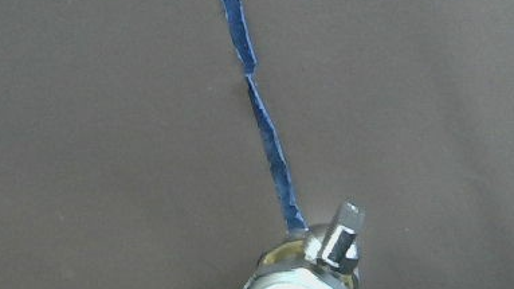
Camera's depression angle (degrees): 77
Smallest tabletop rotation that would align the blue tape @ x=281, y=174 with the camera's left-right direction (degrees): 73
